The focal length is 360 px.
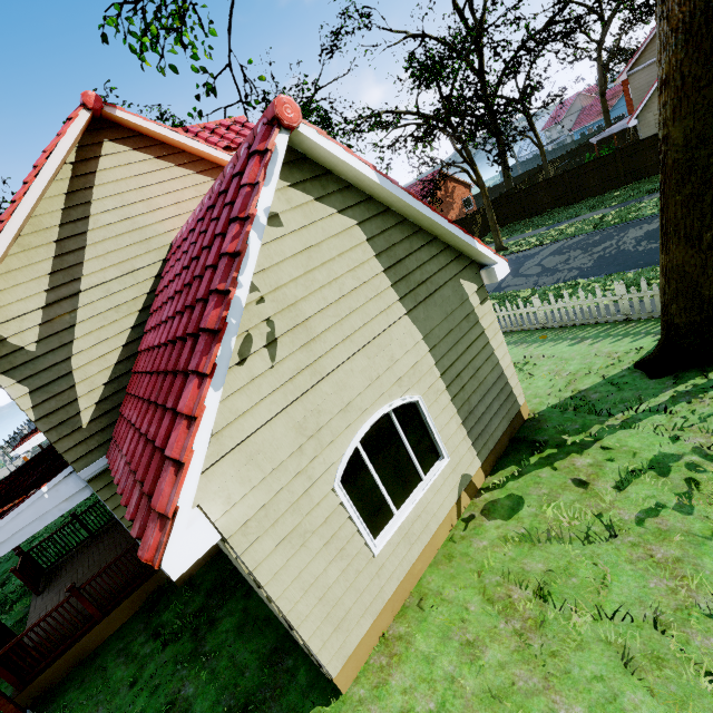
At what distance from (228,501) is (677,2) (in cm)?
894

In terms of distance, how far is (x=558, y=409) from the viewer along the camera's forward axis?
749 centimetres

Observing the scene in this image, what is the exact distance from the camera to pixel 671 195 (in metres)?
6.07

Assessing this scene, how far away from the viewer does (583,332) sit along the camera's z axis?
9945 millimetres

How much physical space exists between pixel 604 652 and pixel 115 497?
834cm

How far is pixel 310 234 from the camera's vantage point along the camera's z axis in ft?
14.9

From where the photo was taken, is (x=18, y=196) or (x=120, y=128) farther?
(x=120, y=128)

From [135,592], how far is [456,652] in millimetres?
7211

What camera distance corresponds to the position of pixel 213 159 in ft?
28.4

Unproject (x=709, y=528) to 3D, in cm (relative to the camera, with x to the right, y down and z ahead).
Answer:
(441, 215, 446)

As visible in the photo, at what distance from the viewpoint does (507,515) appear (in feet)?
19.1

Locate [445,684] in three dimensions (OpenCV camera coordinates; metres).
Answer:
(1.05, 3.87, 4.21)

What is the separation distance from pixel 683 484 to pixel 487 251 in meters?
4.56

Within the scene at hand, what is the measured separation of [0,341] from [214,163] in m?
5.82

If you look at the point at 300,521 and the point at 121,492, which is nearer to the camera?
the point at 300,521

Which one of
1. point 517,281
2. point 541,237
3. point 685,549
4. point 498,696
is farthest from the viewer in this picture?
point 541,237

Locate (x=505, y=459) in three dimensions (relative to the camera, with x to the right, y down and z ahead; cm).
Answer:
(288, 200, 691)

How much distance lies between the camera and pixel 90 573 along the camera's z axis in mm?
9438

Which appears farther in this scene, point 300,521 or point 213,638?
point 213,638

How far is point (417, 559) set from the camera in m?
5.50

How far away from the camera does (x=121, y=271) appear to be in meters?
7.48

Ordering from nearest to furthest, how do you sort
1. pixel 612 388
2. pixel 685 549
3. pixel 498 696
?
1. pixel 498 696
2. pixel 685 549
3. pixel 612 388

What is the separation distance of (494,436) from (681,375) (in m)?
3.74
